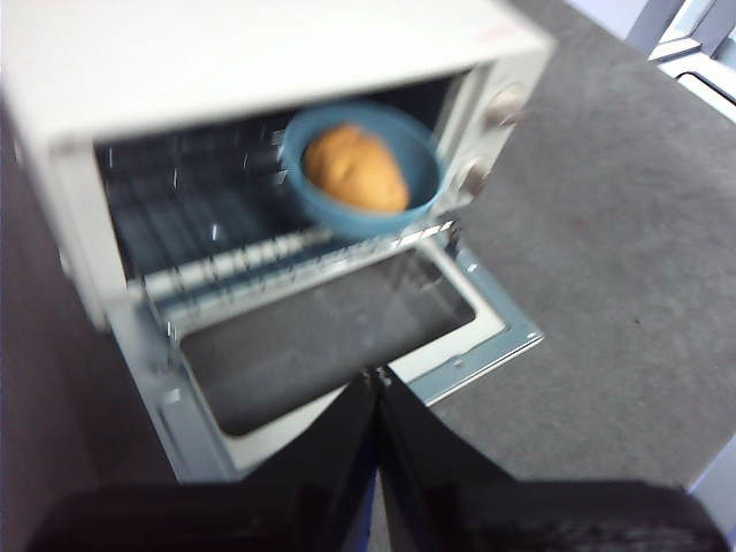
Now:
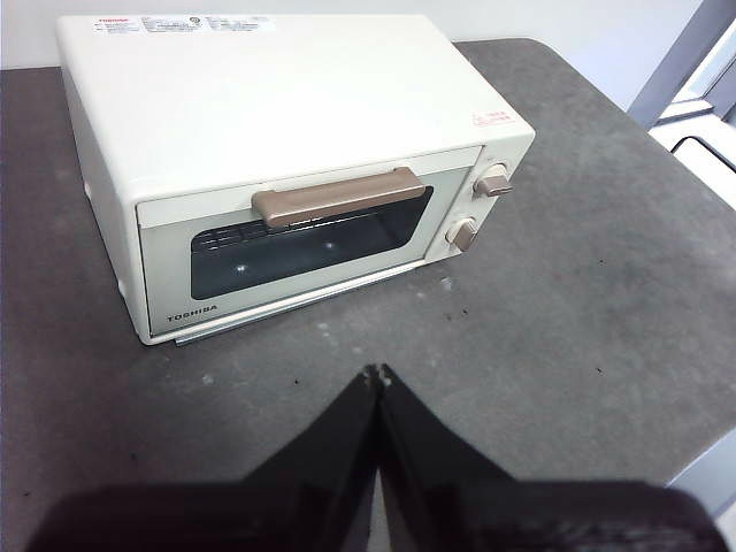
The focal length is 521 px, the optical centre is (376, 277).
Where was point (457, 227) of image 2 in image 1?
[465, 170]
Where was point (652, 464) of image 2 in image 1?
[708, 421]
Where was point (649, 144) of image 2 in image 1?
[655, 74]
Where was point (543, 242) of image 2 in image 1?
[558, 185]
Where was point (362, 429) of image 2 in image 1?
on the gripper
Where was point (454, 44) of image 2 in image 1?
out of view
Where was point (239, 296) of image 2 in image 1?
[215, 266]
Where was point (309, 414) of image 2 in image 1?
[313, 400]
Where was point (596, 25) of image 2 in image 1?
out of view
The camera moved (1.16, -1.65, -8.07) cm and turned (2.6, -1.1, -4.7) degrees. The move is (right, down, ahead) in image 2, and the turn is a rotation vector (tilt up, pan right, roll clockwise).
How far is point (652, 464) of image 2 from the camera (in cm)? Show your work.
Match in image 1: (708, 421)
Lens distortion: small
Without the rotation = (708, 421) rotated by (-2.6, 1.1, 4.7) degrees = (713, 477)
Shift in x = 713 - 652 = 61 px
Pixels from centre = 713 - 376 = 337 px
Depth = (focal length · move right - pixels from centre · move ahead) / shift = (521 · 1.16 - 337 · (-8.07)) / 61 = (604.36 - (-2719.59)) / 61 = 3323.95 / 61 = 54.5 cm
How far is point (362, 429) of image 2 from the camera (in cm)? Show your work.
Match in image 1: it moves with the camera, so can't triangulate
Estimated depth ≈ 9.6 cm
